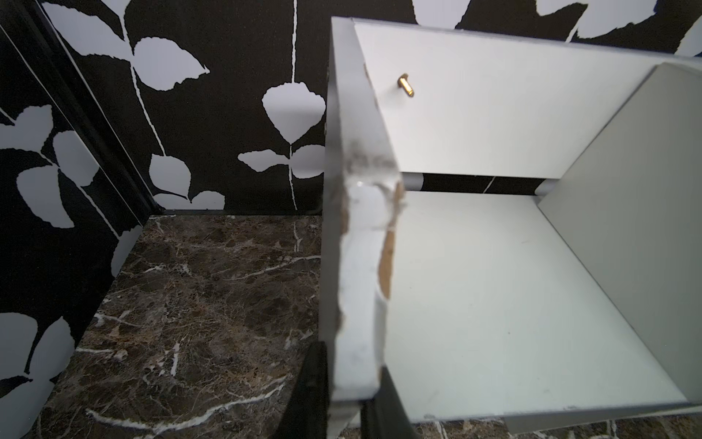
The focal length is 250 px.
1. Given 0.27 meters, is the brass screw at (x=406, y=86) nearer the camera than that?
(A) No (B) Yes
(B) Yes
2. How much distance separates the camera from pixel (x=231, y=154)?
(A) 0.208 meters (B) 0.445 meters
(B) 0.445 meters
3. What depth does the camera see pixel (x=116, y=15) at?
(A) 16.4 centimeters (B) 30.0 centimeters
(B) 30.0 centimeters
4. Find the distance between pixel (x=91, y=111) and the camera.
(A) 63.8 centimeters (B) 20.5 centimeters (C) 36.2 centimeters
(C) 36.2 centimeters
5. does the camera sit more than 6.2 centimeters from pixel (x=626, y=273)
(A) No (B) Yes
(B) Yes
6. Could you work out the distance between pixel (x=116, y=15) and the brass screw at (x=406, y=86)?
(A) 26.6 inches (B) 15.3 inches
(B) 15.3 inches
